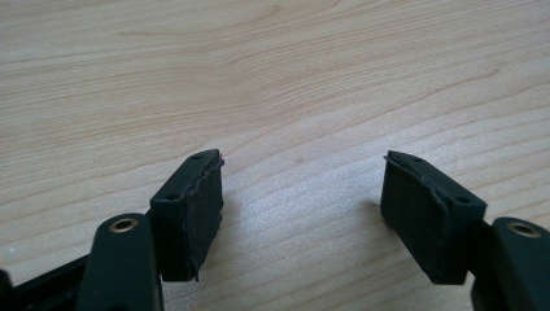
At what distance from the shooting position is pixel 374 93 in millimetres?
138

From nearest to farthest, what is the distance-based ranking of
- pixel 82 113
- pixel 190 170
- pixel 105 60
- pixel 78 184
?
1. pixel 190 170
2. pixel 78 184
3. pixel 82 113
4. pixel 105 60

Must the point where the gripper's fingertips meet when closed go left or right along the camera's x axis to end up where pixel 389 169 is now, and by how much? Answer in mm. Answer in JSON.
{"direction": "right", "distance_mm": 24}

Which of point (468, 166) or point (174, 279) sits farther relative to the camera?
point (468, 166)

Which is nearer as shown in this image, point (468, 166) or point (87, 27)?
point (468, 166)

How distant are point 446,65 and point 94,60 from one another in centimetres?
19.2

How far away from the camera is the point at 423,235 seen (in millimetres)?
67

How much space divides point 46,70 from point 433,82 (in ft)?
0.668

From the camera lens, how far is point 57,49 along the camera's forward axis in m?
0.159

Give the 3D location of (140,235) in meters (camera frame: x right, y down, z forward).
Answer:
(-0.030, 0.018, 0.063)

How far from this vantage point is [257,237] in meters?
0.100

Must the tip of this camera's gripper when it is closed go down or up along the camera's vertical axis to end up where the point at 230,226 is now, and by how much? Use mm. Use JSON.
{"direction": "down", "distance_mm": 18}

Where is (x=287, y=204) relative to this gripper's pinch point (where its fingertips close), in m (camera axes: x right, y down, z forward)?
(-0.005, 0.011, -0.007)

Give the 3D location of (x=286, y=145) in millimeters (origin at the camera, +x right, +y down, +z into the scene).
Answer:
(5, -4, 122)

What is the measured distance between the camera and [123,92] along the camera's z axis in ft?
0.459

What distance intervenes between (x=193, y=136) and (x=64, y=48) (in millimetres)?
106

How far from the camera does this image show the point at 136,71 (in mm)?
148

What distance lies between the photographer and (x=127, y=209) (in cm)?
10.6

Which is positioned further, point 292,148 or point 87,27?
point 87,27

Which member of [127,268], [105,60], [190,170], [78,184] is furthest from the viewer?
[105,60]

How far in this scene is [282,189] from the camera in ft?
0.361

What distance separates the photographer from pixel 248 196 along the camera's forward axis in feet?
0.357

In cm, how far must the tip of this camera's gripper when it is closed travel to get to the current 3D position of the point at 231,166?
2.8

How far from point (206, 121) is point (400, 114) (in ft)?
0.295

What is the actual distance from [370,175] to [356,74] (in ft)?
0.198

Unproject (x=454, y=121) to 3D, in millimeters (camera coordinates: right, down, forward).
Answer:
(82, -16, 129)

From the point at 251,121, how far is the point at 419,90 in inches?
3.36
